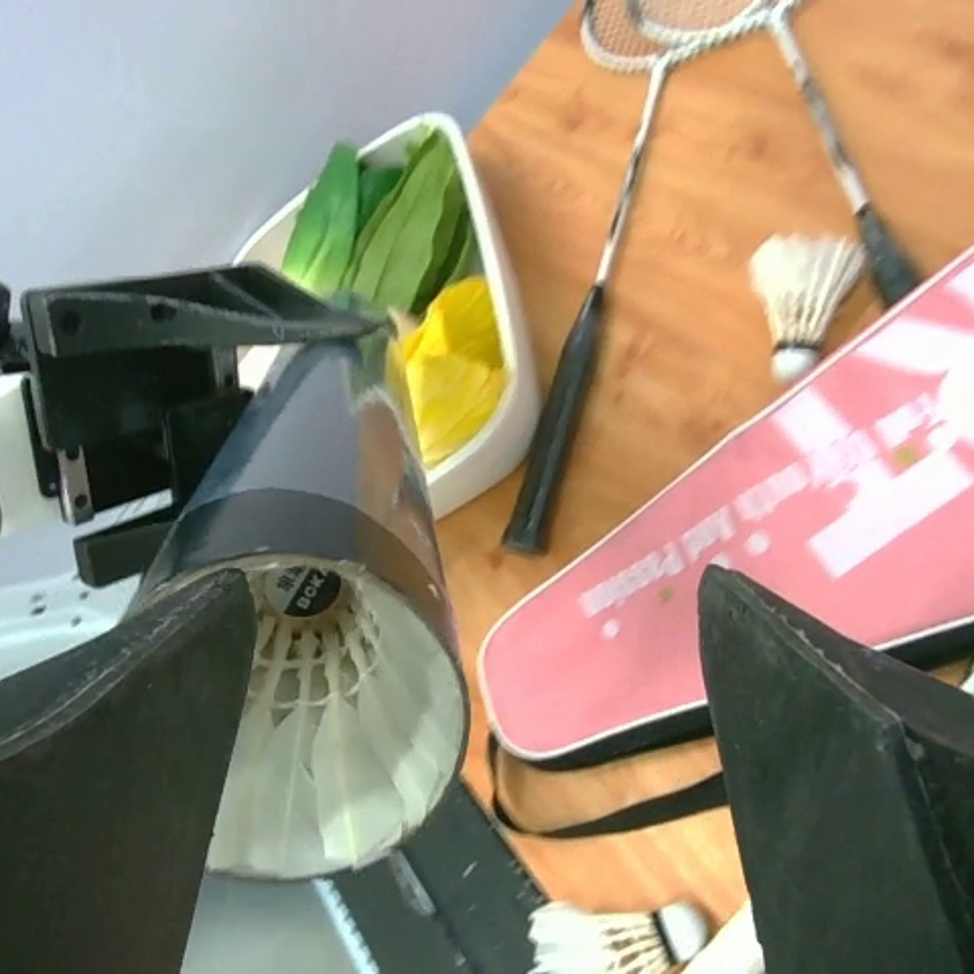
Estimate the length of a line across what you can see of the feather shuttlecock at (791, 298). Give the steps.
Physical size ≈ 5.3 cm
Opposite edges: (751, 278), (831, 318)
Size in the image = √((831 − 751)² + (318 − 278)²) = 89 px
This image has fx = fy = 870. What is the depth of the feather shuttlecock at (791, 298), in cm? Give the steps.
Depth = focal length × physical size ÷ size in the image = 870 × 5.3 ÷ 89 = 51.8 cm
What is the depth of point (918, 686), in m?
0.091
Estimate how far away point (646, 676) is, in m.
0.494
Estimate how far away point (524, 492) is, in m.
0.599
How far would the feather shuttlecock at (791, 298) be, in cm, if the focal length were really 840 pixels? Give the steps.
Depth = focal length × physical size ÷ size in the image = 840 × 5.3 ÷ 89 = 50.0 cm
